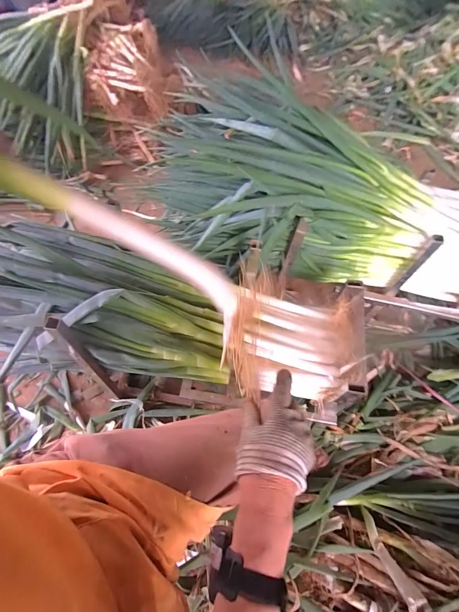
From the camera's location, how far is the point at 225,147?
0.73 m

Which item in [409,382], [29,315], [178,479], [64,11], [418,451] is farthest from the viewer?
[64,11]

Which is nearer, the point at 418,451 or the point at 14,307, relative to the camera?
the point at 14,307

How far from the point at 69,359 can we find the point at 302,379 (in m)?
0.54

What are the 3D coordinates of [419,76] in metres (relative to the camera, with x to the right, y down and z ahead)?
(0.879, -1.050, 1.687)

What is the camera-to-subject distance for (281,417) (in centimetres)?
32.3

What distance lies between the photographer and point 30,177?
271 mm

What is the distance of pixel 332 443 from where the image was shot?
828 mm

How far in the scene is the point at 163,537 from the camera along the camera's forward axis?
0.35 metres

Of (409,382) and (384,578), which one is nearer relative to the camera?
(384,578)

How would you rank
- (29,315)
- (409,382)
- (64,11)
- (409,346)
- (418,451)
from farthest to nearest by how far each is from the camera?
(64,11), (409,346), (409,382), (418,451), (29,315)

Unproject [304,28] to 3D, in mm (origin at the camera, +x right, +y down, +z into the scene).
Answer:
(425, -1609, 2118)

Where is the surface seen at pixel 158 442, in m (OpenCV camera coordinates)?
(-0.101, 0.195, 0.396)

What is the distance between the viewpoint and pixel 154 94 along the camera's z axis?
1302 millimetres

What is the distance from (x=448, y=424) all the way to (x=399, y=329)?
32.0cm

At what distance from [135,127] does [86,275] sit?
3.431 ft

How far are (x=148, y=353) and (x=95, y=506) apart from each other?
34.7cm

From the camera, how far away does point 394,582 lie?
57.0 cm

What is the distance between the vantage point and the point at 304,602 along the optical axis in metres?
0.56

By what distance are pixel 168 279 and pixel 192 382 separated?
0.846ft

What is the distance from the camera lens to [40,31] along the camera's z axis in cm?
125.4

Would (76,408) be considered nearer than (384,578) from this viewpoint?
No

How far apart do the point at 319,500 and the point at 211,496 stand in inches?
16.05
